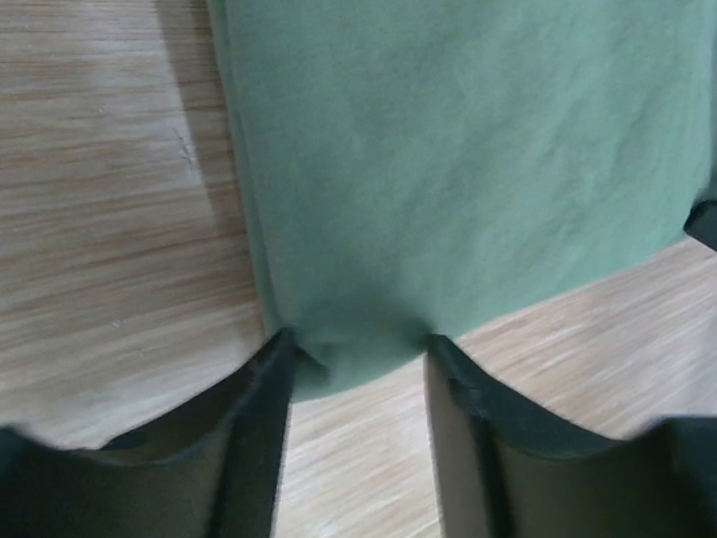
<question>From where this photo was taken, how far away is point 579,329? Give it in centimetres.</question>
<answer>That's 26.7 cm.</answer>
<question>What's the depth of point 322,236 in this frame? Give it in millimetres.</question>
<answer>It's 140 mm away.</answer>
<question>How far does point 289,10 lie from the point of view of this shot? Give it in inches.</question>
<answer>Close to 4.6 in.</answer>
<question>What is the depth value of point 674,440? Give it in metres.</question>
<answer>Approximately 0.036 m.</answer>
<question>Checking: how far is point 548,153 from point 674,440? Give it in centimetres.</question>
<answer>Close to 14.3 cm.</answer>
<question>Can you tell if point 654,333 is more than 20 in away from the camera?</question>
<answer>Nope</answer>
